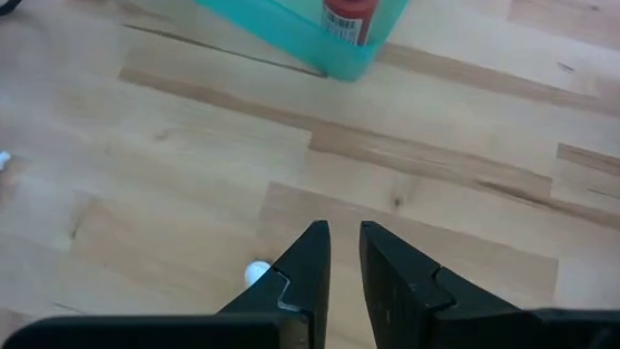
the red-capped bottle located at (351, 7) range from camera:
20.6 centimetres
distance between the point at (230, 282) and the red-capped bottle located at (351, 7):
19.3 centimetres
the point at (110, 306) distance from viewpoint:
24.9 centimetres
